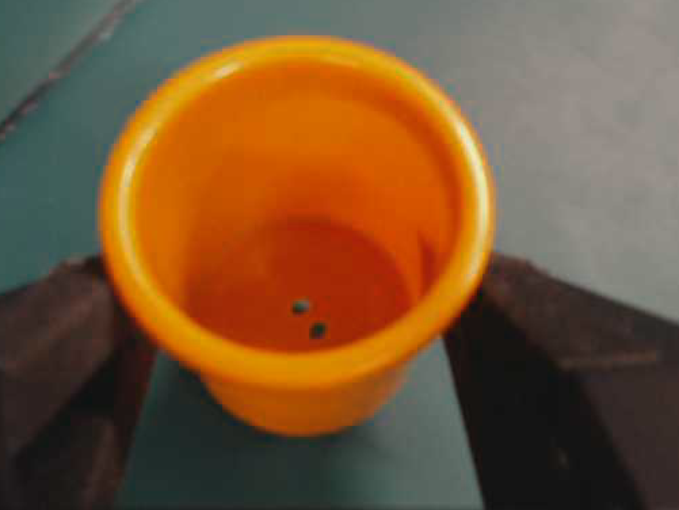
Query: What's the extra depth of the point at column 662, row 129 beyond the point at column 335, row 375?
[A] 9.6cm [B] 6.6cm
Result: [A]
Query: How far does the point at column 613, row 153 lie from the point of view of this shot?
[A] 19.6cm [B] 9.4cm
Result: [A]
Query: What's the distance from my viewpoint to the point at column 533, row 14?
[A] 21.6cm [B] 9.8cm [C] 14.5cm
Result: [A]
